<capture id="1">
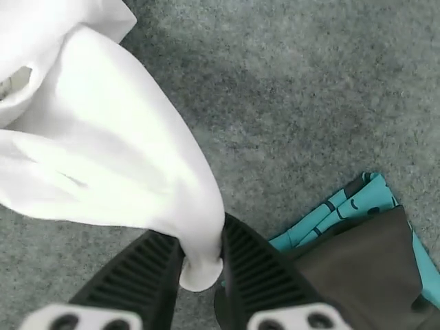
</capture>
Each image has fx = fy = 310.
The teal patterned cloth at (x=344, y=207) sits 26.5 centimeters from the camera.
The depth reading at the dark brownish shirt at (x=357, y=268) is 25.0 centimeters.
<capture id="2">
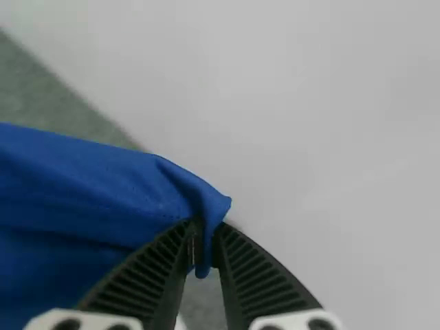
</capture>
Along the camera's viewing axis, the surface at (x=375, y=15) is 38.3 centimeters out.
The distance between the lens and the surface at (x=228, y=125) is 49.7 centimeters.
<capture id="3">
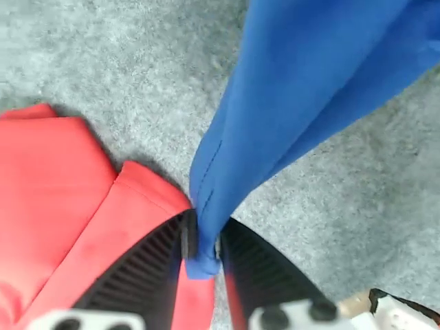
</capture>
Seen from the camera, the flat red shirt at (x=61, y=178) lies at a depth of 19.7 centimeters.
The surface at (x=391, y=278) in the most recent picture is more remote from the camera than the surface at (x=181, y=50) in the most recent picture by 5.2 centimeters.
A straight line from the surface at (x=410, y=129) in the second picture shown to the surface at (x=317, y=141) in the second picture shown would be 12.7 centimeters long.
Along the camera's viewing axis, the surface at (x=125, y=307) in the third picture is 8.1 centimeters out.
